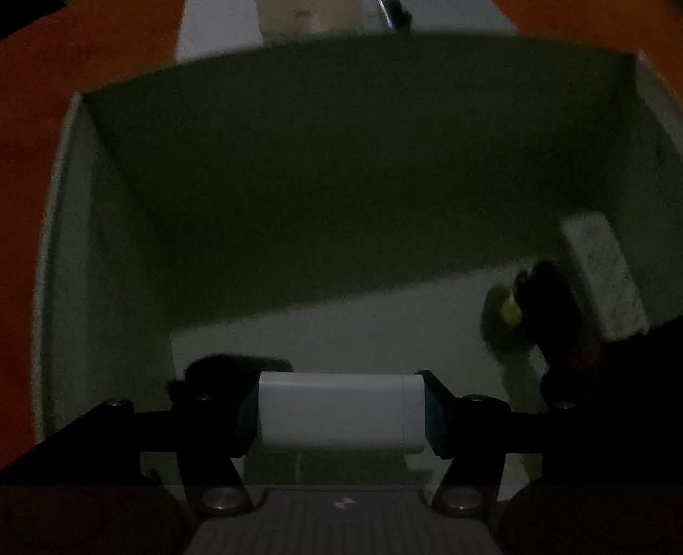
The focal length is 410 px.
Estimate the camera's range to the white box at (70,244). 14.3 cm.
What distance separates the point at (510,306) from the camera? 23.3 cm.
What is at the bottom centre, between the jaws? A white rectangular block
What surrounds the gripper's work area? It is an open, pale-walled box sitting on an orange-red surface.
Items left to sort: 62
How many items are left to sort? 62 items
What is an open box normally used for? Storage
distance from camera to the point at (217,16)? 34.5 cm.
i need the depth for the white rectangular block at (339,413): 12.1 cm.
